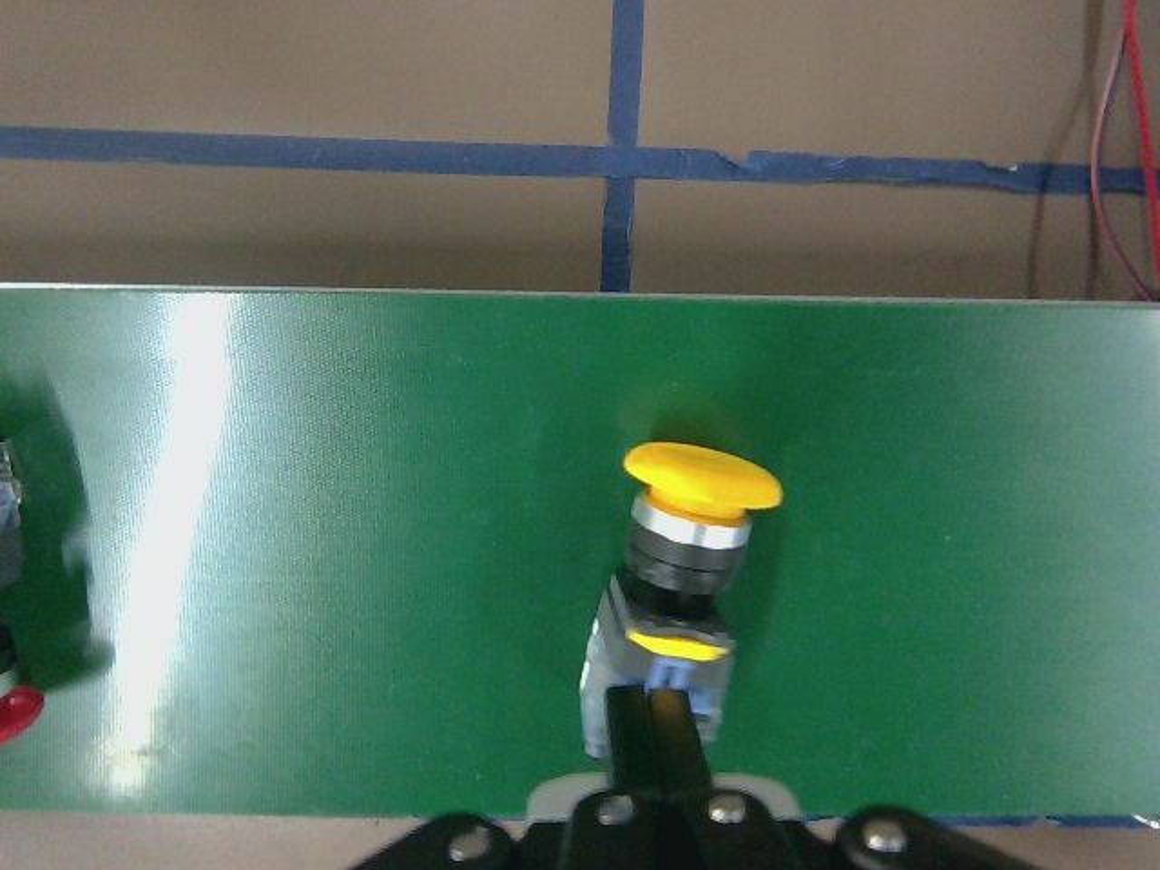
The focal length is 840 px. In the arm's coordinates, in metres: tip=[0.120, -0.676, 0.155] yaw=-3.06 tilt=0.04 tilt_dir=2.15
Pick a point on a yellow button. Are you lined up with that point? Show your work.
Yellow button: at (702, 484)
Going straight down, the gripper lands at: (630, 650)
Offset right in the image ≈ 0.019 m
Offset up in the image ≈ 0.039 m
Image right, in the arm's axes = (cos(yaw), sin(yaw)) = (cos(-3.06), sin(-3.06)) = (-0.997, -0.082)
Image up, in the arm's axes = (-sin(yaw), cos(yaw)) = (0.082, -0.997)
Move = offset right × image right + offset up × image up = 0.019 × (-0.997, -0.082) + 0.039 × (0.082, -0.997) = (-0.016, -0.040) m
New position = tip + move = (0.120, -0.676) + (-0.016, -0.040) = (0.104, -0.716) m
Length of the move = √((-0.016)² + (-0.040)²) = 0.043 m
Lined up (within 0.02 m)? 0.043 ≥ 0.02, so no
